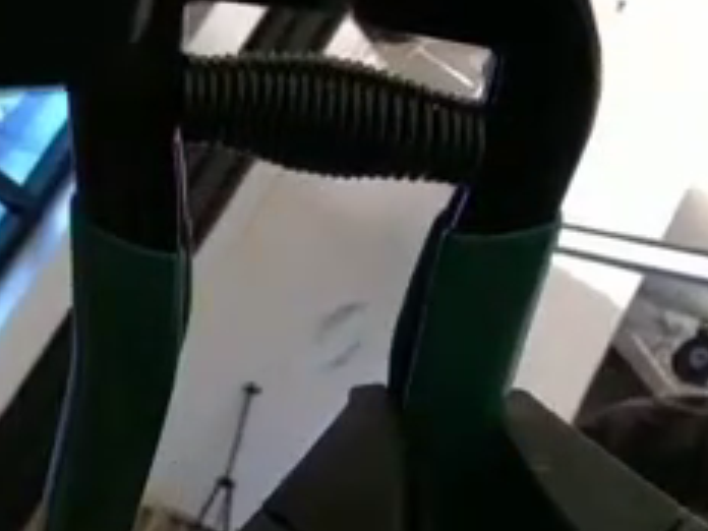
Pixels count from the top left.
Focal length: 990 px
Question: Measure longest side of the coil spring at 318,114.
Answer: 1.1 in

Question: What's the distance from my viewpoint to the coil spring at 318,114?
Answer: 3.8 in

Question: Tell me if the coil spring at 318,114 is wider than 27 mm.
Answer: nope

